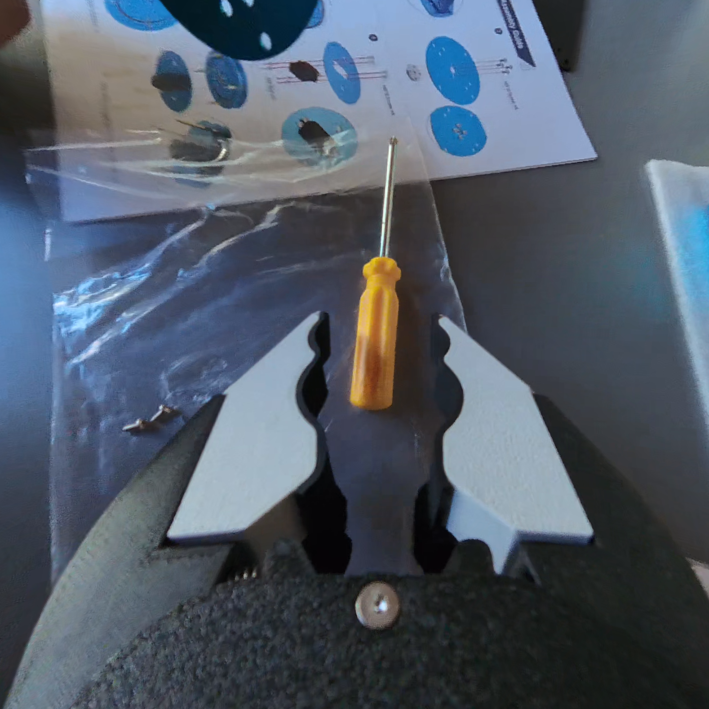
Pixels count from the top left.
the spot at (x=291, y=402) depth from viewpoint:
92 mm
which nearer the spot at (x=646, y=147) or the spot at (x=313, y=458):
the spot at (x=313, y=458)
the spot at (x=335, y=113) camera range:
202 mm
